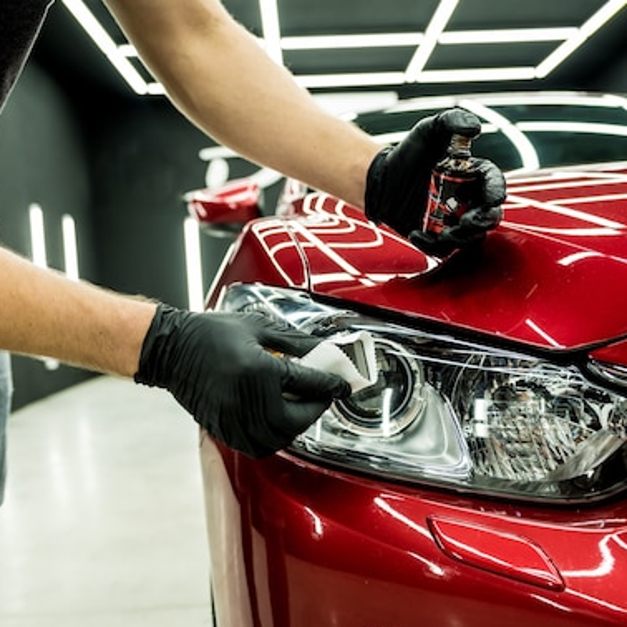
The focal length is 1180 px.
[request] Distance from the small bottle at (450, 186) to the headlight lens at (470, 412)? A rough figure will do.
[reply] In the real scene, the headlight lens at (470, 412) and the small bottle at (450, 186) are separated by 0.3 m, point to point.
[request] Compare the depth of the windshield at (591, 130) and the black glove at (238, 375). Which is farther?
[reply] Between the windshield at (591, 130) and the black glove at (238, 375), the one lying at greater depth is the windshield.
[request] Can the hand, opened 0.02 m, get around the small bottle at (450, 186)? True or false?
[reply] False
